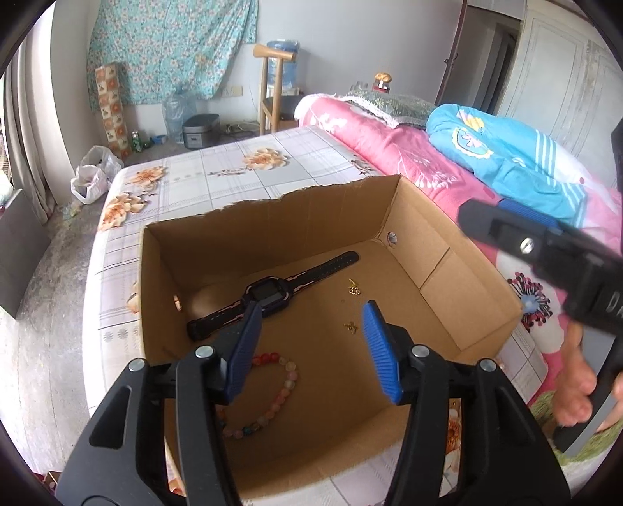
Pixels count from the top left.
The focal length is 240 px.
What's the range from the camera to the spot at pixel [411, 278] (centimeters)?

31.1 cm.

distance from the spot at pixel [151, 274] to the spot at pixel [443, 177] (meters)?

0.568 m.

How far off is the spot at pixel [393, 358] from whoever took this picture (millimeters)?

73 mm.

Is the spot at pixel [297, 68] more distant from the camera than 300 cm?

No.

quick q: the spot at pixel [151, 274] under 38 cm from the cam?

Yes.

